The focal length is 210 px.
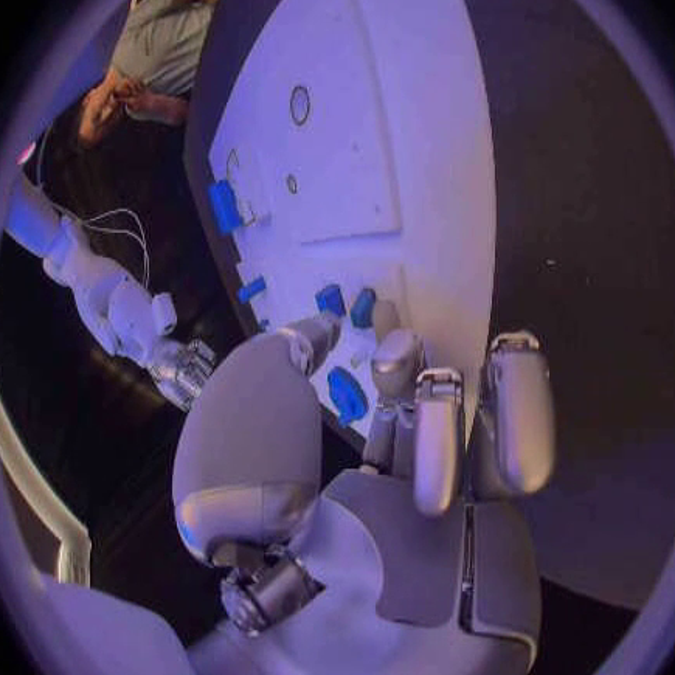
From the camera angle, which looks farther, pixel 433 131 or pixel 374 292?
pixel 374 292

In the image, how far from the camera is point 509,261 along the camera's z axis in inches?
3.10

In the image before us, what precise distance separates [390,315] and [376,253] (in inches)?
1.37

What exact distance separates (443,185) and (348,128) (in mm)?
60

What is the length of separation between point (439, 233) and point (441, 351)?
62mm

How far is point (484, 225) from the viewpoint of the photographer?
8.1cm

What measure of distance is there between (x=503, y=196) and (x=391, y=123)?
6.4 cm

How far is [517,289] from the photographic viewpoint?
3.18 inches

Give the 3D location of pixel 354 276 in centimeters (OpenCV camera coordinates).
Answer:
(1.2, -3.6, 15.4)

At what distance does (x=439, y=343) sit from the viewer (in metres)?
0.127

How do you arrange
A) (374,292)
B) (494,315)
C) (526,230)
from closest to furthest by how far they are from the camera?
1. (526,230)
2. (494,315)
3. (374,292)

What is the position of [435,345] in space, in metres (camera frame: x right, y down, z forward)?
(0.065, 0.004, 0.131)

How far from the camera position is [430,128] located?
7.7 centimetres

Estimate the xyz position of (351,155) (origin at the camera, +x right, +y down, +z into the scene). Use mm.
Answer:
(7, -86, 108)

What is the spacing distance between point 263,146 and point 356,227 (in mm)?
120

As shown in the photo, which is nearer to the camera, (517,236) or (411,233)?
(517,236)

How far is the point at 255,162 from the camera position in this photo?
17.6cm

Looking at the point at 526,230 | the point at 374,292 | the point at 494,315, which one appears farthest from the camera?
the point at 374,292

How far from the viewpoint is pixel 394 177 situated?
10.1 cm

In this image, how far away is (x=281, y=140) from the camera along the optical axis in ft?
0.460

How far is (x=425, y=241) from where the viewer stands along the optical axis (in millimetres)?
107

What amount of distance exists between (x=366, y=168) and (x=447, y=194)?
46 millimetres

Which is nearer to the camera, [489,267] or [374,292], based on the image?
[489,267]
